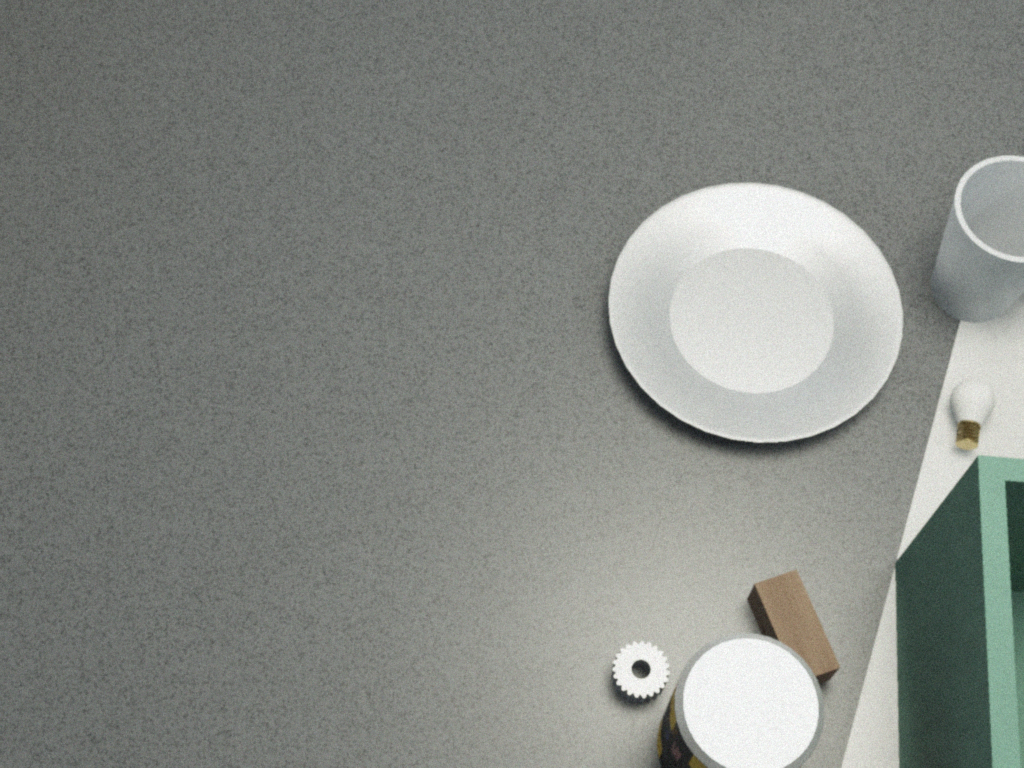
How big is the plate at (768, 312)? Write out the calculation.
Physical size ≈ 18.3 cm
Endpoints: (610, 312), (902, 312)
Apparent size = 902 - 610 = 292 px
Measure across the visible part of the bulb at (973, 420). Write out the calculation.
Physical size ≈ 4.3 cm
Endpoints: (973, 379), (973, 449)
Apparent size = 449 - 379 = 70 px
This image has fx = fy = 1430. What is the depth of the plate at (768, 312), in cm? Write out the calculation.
Depth = focal length * physical size / apparent size = 1430 * 18.3 / 292 = 89.6 cm
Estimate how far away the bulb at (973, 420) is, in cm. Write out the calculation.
Depth = focal length * physical size / apparent size = 1430 * 4.3 / 70 = 87.8 cm
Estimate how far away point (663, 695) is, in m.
0.815
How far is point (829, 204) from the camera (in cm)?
95.3
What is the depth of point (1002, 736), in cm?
63.6
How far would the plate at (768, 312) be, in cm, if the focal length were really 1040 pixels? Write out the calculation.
Depth = focal length * physical size / apparent size = 1040 * 18.3 / 292 = 65.2 cm
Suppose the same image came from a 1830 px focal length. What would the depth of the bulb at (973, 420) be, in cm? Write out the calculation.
Depth = focal length * physical size / apparent size = 1830 * 4.3 / 70 = 112.4 cm
